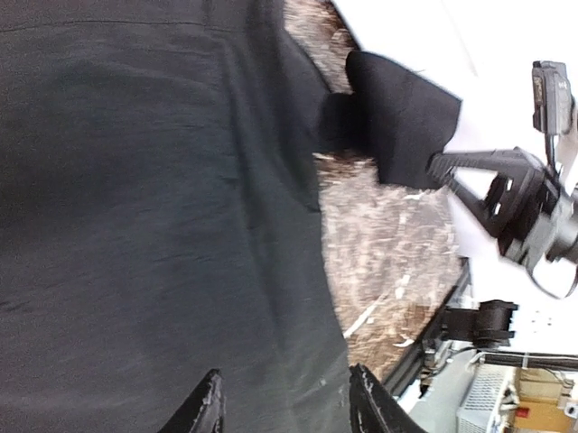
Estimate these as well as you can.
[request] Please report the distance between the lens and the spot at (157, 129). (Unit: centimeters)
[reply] Estimated at 21.9 cm.
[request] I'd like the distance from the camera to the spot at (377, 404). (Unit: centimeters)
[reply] Approximately 6.6 cm.
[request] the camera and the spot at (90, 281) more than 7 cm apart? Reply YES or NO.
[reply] YES
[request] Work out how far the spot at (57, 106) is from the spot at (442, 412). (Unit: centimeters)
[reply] My estimate is 82.3 cm.
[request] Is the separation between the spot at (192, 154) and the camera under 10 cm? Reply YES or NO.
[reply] NO
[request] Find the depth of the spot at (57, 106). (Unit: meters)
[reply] I'd estimate 0.170 m.
